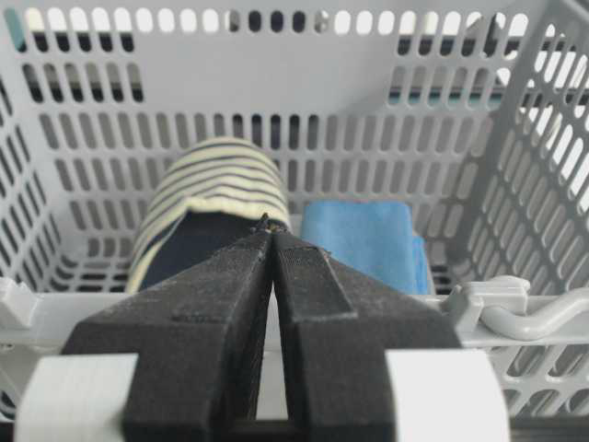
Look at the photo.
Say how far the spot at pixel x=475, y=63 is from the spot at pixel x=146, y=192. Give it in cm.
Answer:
About 28.2 cm.
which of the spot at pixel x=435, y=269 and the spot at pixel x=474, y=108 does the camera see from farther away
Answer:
The spot at pixel x=435, y=269.
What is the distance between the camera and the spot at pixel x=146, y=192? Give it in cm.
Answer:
About 49.8 cm.
